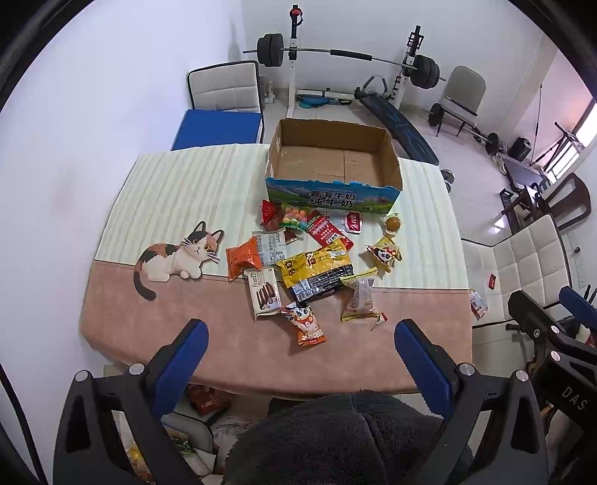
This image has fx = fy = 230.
**Question:** How far is pixel (x=230, y=80) from me, looking through this camera? Answer in inches. No need to be exact.
**Answer:** ~32 inches

**Question:** How far away does pixel (x=347, y=364) sit from the point where this was shot? Answer in inches. No need to be exact.
**Answer:** ~14 inches

**Question:** From the camera, how far is pixel (x=163, y=182)? Answer in inches. No need to be exact.
**Answer:** ~20 inches

**Question:** For pixel (x=241, y=420) and pixel (x=343, y=357), how much farther from the camera is the first? Answer in inches. No need to be exact.
**Answer:** ~13 inches

**Question:** What distance is there between pixel (x=433, y=72) and pixel (x=418, y=196)? Answer in inches. No need to be exact.
**Answer:** ~61 inches

**Question:** Is pixel (x=433, y=72) nearer the camera than pixel (x=418, y=196), or is it the reverse?
**Answer:** pixel (x=418, y=196)

